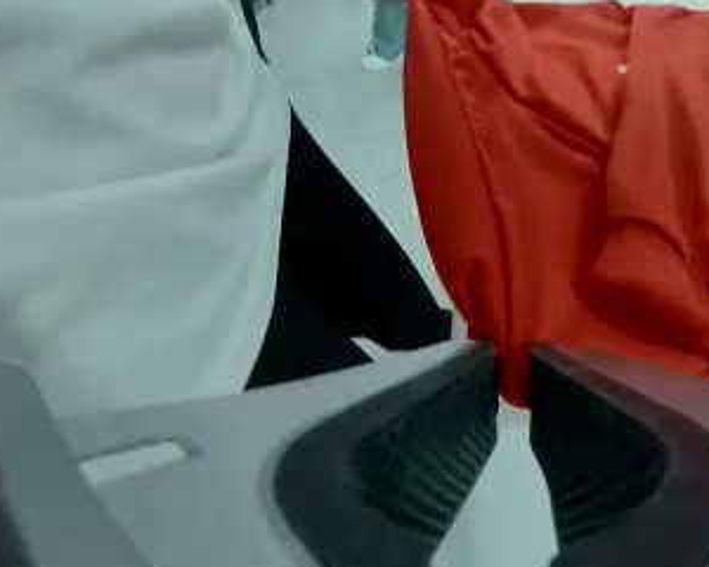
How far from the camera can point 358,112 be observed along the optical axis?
5.279 feet

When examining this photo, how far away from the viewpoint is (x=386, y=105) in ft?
5.17

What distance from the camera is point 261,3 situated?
103.62 inches

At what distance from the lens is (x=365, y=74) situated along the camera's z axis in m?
1.75
